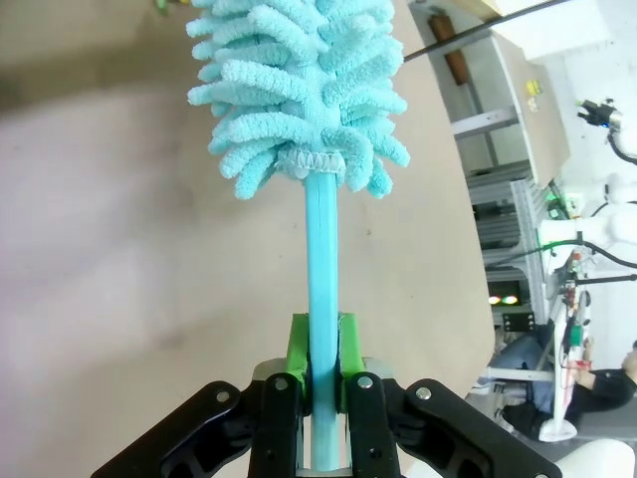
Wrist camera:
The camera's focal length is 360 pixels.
Of the teal fluffy duster near (300, 89) and pixel (516, 70), the one farther from the camera is pixel (516, 70).
The scene depth at pixel (418, 152) is 0.370 meters.
Comparing pixel (291, 388) and pixel (514, 56), the more distant object is pixel (514, 56).
